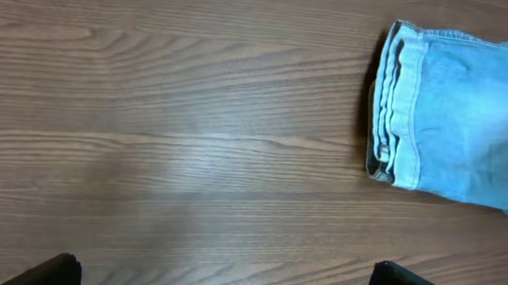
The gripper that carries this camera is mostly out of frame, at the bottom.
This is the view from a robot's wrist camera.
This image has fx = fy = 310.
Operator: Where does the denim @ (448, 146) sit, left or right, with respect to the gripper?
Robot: right
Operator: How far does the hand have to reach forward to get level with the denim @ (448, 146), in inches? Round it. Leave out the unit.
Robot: 12
